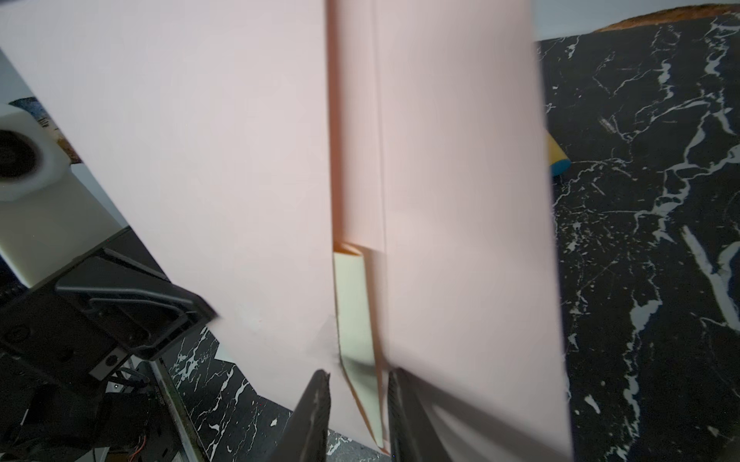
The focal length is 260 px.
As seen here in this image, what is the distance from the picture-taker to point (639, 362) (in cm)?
19.7

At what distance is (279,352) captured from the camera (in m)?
0.121

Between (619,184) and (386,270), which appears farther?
(619,184)

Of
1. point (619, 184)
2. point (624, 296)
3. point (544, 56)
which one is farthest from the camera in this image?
point (544, 56)

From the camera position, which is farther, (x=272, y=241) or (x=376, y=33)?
(x=272, y=241)

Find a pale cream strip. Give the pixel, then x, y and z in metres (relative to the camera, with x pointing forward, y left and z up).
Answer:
(352, 304), at (0.078, 0.002, -0.020)

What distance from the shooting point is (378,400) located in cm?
10.0

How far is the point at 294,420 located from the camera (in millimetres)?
71

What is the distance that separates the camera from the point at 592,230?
250mm

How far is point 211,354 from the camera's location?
412 mm

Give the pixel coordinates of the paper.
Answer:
(200, 160)

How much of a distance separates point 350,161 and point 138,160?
0.076 m

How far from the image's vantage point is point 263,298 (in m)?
0.100

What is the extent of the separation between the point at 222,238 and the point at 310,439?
0.063 m

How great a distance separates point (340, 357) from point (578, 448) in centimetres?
22.1

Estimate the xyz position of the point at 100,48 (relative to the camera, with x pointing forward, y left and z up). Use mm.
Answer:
(66, 66, 44)

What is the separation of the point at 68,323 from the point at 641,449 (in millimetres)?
359

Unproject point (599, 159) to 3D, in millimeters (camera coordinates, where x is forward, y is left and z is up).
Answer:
(277, -258, 74)

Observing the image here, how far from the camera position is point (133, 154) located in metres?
0.084
